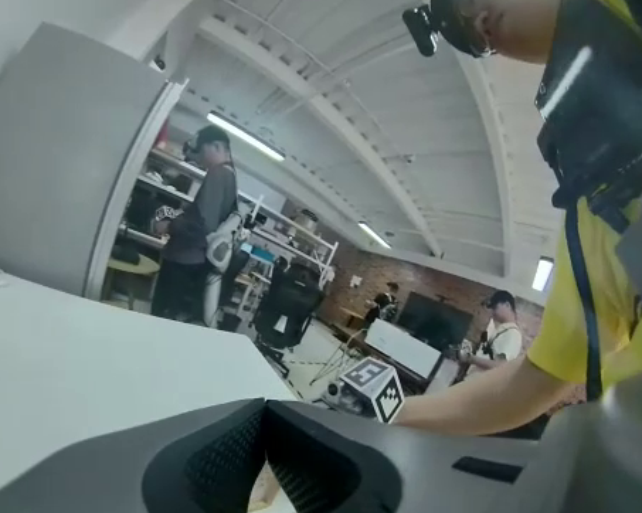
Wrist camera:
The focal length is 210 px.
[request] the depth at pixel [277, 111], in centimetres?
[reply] 264.5 centimetres
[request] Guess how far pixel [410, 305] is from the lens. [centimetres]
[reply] 423.6 centimetres
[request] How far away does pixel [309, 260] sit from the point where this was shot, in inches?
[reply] 177.4 inches
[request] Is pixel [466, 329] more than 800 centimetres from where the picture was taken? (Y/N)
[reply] N
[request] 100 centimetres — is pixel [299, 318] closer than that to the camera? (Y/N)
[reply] N
